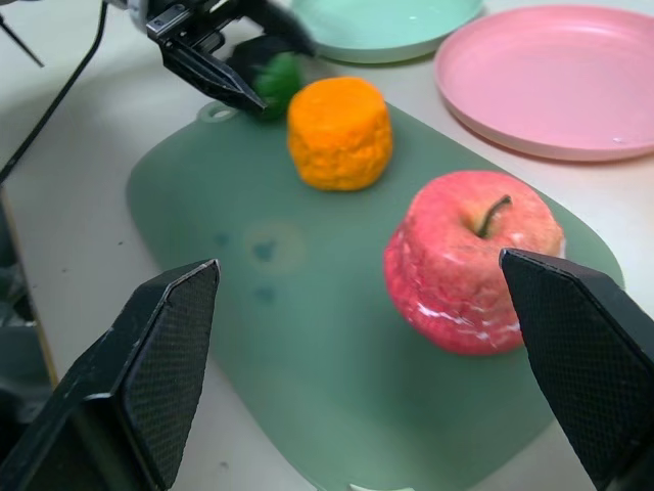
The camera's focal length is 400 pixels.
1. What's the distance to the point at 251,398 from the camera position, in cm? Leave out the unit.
18.6
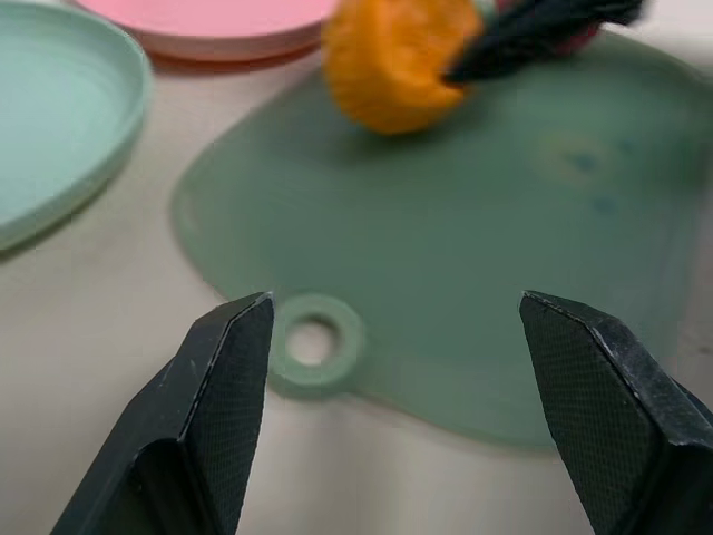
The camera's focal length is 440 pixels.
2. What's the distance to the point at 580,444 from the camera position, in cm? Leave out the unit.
7.7
